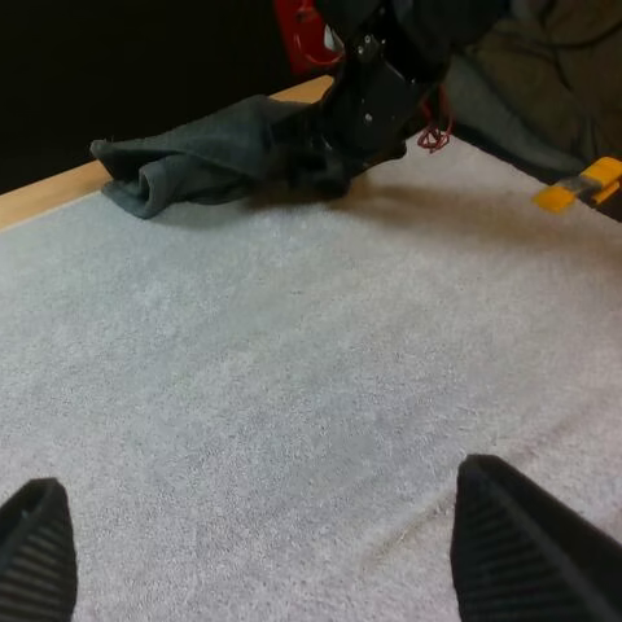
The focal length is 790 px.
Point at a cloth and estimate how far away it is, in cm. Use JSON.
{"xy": [214, 158], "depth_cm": 70.0}
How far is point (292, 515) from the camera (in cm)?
48.4
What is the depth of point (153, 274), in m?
0.65
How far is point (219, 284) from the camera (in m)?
0.64
